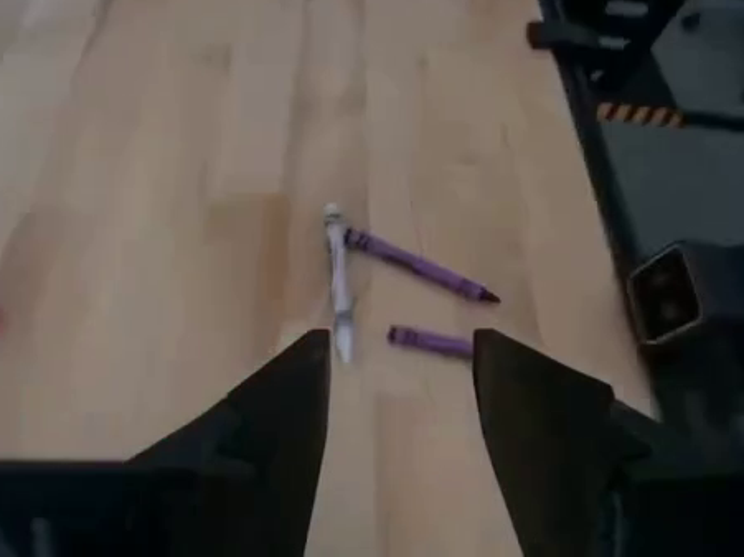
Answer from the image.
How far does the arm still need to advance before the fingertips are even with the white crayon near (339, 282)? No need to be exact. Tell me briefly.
17 centimetres.
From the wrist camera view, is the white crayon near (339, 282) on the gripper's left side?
yes
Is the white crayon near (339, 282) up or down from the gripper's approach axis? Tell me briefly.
You'd move down.
